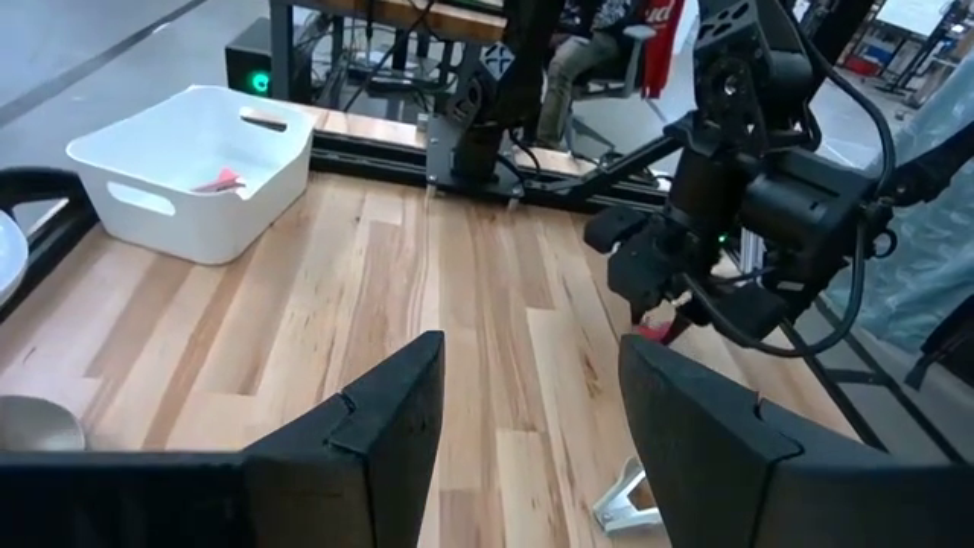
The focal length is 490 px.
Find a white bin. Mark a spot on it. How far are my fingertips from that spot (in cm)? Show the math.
Where the fingertips would meet: pixel (535, 364), depth ≈ 11.0 cm
White bin: pixel (160, 152), depth ≈ 49.8 cm
Forward = object depth − fingertip depth = 49.8 − 11.0 = 38.8 cm
Right of the fingertips ≈ -34.7 cm
Down from the fingertips ≈ -14.7 cm
Straight-line distance = √(forward² + right² + down²) = √(38.8² + (-34.7)² + (-14.7)²) = 54.1 cm
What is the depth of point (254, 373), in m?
0.370
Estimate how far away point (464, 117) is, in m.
0.587
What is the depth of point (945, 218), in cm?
188.6
